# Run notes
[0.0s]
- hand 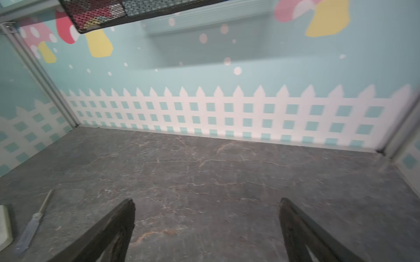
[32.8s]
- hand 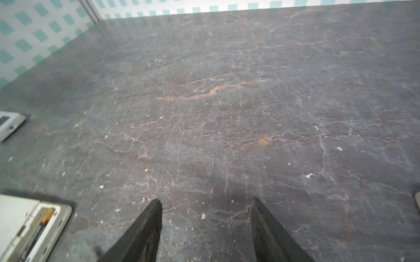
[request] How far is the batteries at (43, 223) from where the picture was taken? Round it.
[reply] 16 cm
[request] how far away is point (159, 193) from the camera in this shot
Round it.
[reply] 16 cm
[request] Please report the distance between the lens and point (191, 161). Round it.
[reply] 18 cm
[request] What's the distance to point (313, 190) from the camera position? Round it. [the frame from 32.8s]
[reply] 14 cm
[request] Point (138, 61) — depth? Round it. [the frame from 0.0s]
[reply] 48 cm
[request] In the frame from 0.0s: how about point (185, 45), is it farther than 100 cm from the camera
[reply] No
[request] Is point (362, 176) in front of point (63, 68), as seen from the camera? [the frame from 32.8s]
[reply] Yes
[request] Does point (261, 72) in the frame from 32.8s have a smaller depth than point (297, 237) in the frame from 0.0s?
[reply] No
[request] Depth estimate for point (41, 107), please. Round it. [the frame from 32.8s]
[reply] 31 cm
